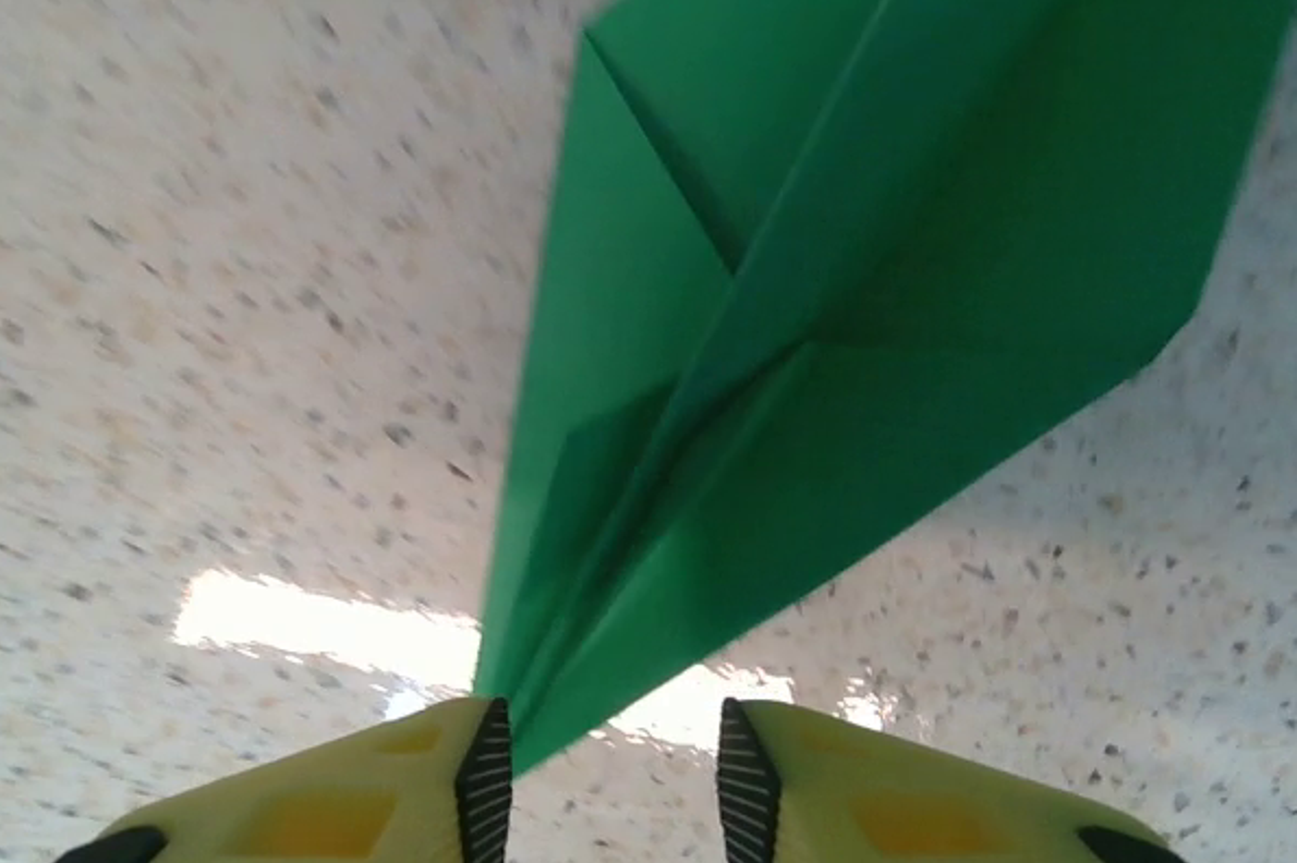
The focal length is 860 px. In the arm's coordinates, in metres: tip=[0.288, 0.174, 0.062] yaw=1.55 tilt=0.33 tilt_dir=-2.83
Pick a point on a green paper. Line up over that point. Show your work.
Green paper: pixel (901, 157)
Going straight down, the gripper lands at: (647, 591)
Offset right in the image: about 0.039 m
Offset up in the image: about 0.068 m
Image right, in the arm's axes = (cos(yaw), sin(yaw)) = (cos(1.55), sin(1.55)) = (0.021, 1.000)
Image up, in the arm's axes = (-sin(yaw), cos(yaw)) = (-1.000, 0.021)
Move = offset right * image right + offset up * image up = 0.039 * (0.021, 1.000) + 0.068 * (-1.000, 0.021) = (-0.067, 0.040) m
Goal = tip + move = (0.288, 0.174) + (-0.067, 0.040) = (0.221, 0.214) m
Distance to move = sqrt((-0.067)^2 + 0.040^2) = 0.078 m
Lined up before the move (within 0.02 m)? 0.078 >= 0.02, so no
